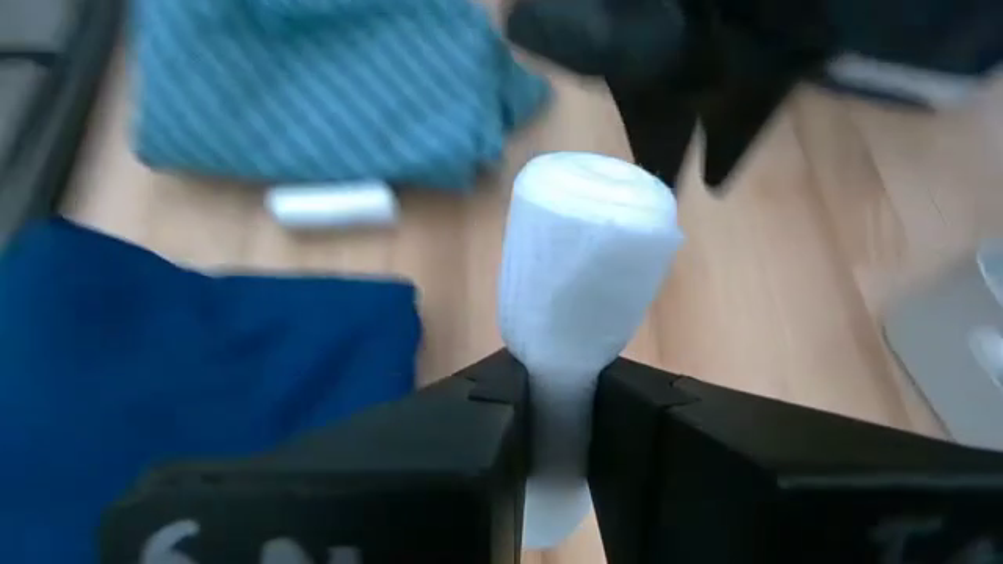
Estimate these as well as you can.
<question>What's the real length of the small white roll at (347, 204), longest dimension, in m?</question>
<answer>Roughly 0.081 m.</answer>
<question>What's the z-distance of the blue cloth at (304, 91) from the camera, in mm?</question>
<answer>Maybe 324 mm.</answer>
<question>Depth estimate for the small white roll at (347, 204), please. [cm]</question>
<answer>Its depth is about 31.9 cm.</answer>
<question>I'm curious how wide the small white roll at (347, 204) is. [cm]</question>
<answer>It measures about 2.8 cm.</answer>
